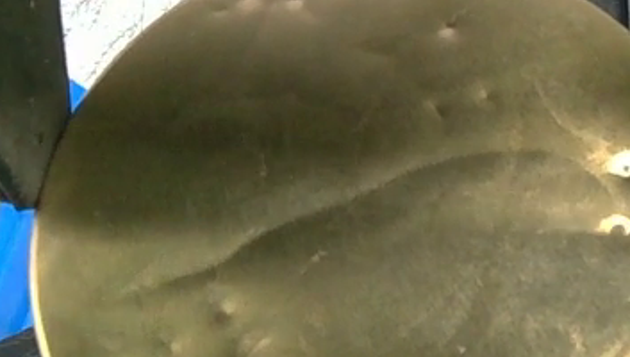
Prompt: How much is the distance from the surface at 613,311 to the surface at 307,166?
[1] 1.5 inches
[2] 0.8 inches
[3] 0.4 inches
[4] 0.2 inches
Response: 1

Prompt: I'm wondering how far the surface at 163,340 is from the surface at 209,120.
Response: 1.1 inches

Prompt: How far is the surface at 398,352 from the surface at 266,150?
[1] 1.9 inches
[2] 1.1 inches
Response: 2

Prompt: depth of the surface at 209,120
[1] 1.8 inches
[2] 3.8 inches
Response: 2

Prompt: Looking at this photo, what's the depth of the surface at 613,311?
[1] 5.2 inches
[2] 3.1 inches
Response: 2

Prompt: Is the surface at 307,166 less than 3 inches from the camera?
[1] Yes
[2] No
Response: 2

